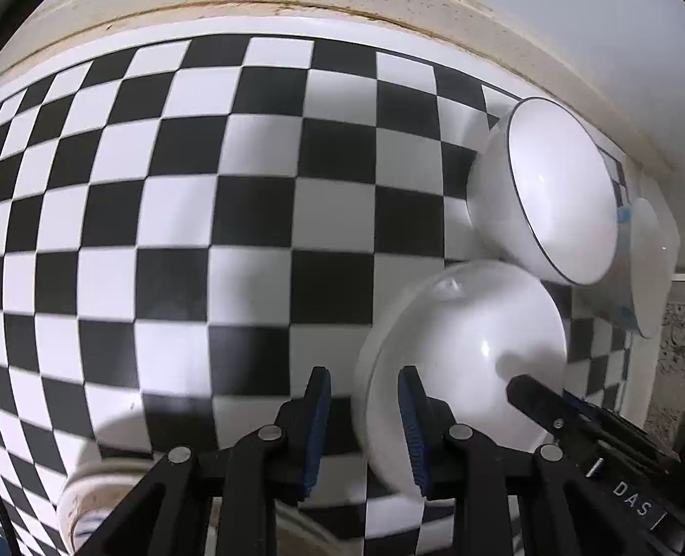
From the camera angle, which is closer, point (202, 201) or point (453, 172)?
point (202, 201)

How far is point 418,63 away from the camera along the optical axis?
0.188 metres

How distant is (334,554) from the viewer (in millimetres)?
136

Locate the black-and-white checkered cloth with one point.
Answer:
[171, 217]

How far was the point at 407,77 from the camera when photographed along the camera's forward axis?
186mm

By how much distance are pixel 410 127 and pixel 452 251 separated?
90 millimetres

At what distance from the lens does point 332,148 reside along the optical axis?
0.564 feet

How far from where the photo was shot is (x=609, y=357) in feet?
0.787

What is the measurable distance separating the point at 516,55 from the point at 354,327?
285 mm

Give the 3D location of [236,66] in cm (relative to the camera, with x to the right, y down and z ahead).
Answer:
(-7.3, -14.2, 15.8)

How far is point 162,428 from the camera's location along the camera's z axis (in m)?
0.143

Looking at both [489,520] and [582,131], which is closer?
[489,520]

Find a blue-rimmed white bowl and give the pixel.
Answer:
(647, 266)

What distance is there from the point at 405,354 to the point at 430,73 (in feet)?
0.683

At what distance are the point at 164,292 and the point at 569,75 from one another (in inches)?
15.43

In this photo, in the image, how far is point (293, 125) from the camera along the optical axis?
167mm

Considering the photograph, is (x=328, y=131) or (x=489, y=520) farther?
(x=328, y=131)

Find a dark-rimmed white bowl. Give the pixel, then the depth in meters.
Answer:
(553, 191), 0.203 meters

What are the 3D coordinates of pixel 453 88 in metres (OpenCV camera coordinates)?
(0.084, -0.152, 0.194)

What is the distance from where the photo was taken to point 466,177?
0.193 metres

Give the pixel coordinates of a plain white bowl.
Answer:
(465,355)
